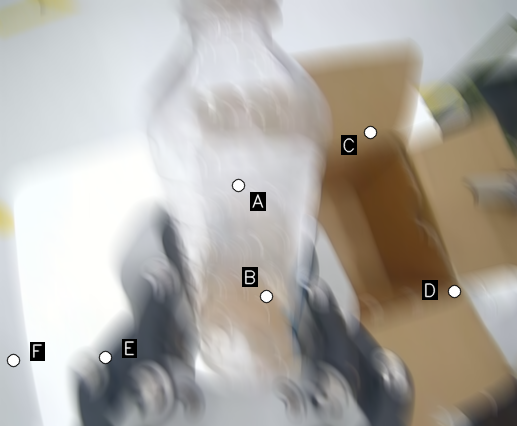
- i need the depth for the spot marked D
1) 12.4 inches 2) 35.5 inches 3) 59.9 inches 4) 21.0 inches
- 1) 12.4 inches
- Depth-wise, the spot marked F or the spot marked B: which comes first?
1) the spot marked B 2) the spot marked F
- 1) the spot marked B
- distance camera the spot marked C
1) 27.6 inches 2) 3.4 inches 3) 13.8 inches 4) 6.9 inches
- 3) 13.8 inches
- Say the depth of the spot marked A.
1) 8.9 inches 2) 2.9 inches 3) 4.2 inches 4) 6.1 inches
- 2) 2.9 inches
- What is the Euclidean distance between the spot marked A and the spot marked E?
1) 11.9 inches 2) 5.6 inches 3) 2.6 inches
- 3) 2.6 inches
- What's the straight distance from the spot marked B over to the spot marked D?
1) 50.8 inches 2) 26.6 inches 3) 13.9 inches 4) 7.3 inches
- 3) 13.9 inches
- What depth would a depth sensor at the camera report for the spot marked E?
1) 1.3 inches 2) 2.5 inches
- 2) 2.5 inches
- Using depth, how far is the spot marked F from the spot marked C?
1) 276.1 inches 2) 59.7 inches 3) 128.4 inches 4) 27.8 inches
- 2) 59.7 inches
